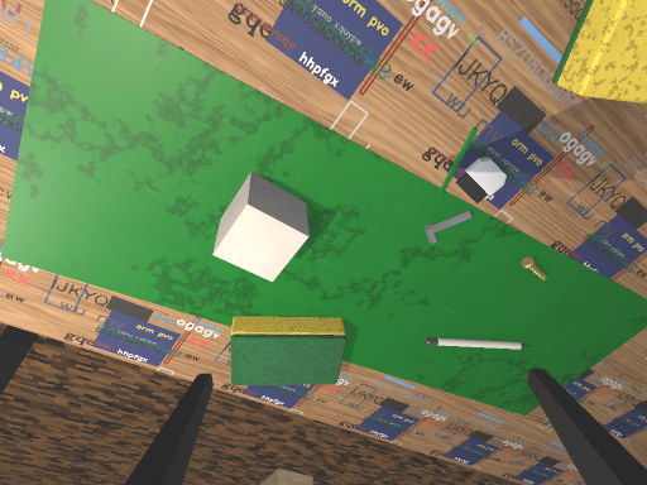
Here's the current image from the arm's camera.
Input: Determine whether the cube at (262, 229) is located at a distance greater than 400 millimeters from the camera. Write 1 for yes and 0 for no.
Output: 0
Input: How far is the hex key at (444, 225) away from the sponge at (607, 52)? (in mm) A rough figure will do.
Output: 160 millimeters
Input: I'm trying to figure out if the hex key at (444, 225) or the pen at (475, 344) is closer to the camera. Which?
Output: the hex key
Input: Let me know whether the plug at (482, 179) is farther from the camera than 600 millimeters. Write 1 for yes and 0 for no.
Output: 0
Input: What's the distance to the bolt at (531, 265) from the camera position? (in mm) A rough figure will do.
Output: 380 millimeters
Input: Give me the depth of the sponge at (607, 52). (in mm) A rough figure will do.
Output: 250 millimeters
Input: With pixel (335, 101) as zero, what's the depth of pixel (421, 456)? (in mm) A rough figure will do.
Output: 2215 millimeters
